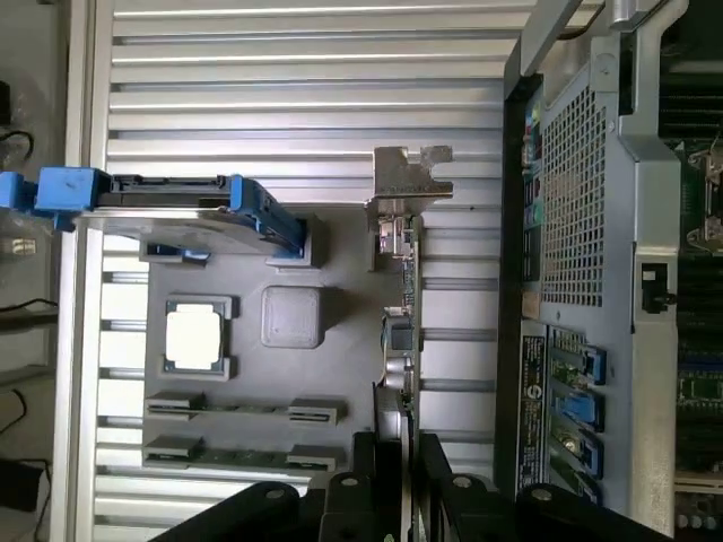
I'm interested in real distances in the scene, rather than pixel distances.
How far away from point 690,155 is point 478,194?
15.1 cm

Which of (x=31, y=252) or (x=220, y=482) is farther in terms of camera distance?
(x=31, y=252)

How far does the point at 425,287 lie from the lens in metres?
0.348

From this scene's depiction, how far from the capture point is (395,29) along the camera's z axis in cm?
35.7

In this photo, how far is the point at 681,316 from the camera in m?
0.313

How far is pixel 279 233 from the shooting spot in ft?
0.836

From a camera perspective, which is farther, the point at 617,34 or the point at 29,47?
the point at 29,47

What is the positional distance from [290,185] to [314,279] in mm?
79

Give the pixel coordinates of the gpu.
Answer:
(400, 294)

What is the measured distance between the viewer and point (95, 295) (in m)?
0.369

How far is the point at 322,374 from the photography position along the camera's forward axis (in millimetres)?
345

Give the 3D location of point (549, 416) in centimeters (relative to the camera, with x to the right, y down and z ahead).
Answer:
(13.5, 10.0, 31.5)

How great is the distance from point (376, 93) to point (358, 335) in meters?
0.194

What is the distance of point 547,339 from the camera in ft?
1.050

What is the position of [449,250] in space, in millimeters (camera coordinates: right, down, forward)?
(69, -20, 347)

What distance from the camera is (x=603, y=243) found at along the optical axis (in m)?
0.199

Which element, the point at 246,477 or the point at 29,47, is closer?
the point at 246,477

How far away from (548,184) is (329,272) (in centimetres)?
16.8
